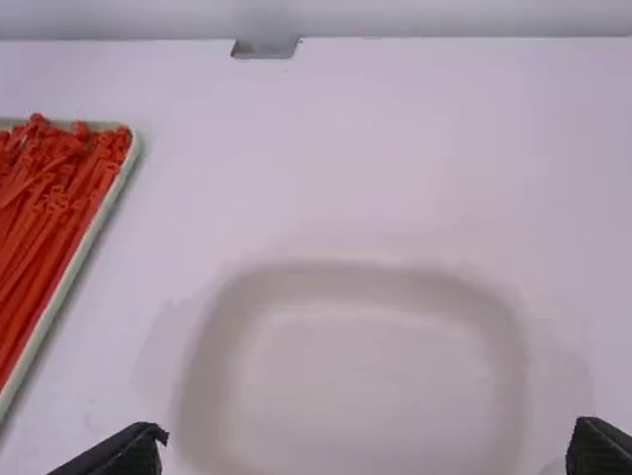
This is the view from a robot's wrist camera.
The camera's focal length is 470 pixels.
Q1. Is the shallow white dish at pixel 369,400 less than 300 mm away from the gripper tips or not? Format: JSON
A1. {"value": true}

